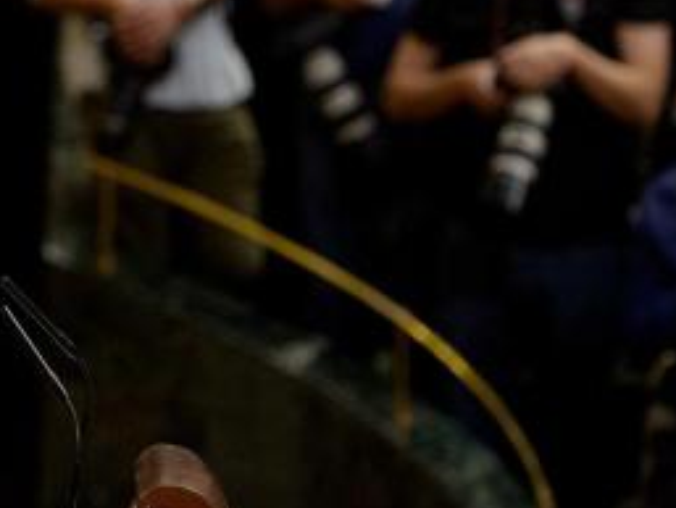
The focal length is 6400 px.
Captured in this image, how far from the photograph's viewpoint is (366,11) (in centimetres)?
1561

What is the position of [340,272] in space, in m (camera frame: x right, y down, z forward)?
(0.01, 0.05, 15.87)

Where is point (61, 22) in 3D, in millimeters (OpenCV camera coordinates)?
(-824, -691, 19090)

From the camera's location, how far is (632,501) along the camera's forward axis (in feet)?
47.3

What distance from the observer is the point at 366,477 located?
1565cm

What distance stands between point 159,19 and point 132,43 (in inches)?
3.5

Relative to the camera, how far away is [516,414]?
50.6 ft

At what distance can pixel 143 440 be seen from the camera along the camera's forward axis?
645 inches

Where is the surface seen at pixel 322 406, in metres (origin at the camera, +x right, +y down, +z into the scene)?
(-0.04, 0.38, 15.77)

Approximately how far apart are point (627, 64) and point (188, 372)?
2.19 meters

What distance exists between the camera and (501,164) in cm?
1436

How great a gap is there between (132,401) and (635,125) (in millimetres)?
2411

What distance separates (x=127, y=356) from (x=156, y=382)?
0.10 meters

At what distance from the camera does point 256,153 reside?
16.4 meters

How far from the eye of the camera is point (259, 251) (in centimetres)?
1669

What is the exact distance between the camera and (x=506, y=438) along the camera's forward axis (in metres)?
15.3

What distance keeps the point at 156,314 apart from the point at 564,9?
2051 mm
